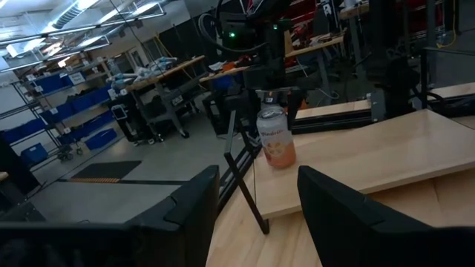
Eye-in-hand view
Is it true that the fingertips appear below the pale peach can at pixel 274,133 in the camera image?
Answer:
Yes.
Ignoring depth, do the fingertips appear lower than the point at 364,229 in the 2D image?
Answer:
No.
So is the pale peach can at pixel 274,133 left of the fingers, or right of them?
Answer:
Right.
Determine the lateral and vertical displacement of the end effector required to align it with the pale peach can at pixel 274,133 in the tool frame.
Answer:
Right: 0.06 meters / down: 0.10 meters.
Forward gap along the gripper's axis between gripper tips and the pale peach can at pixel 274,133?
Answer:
Approximately 0.35 meters.
